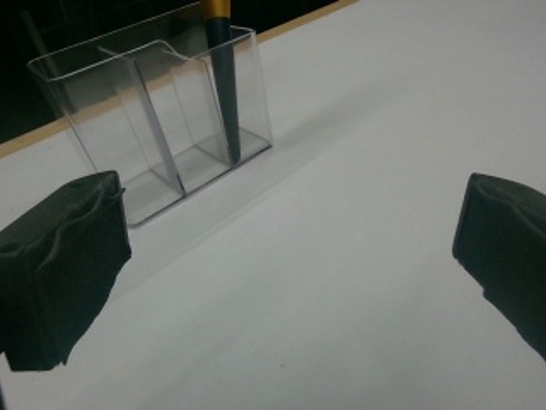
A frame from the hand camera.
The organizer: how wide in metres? 0.124
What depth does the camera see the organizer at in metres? 0.200
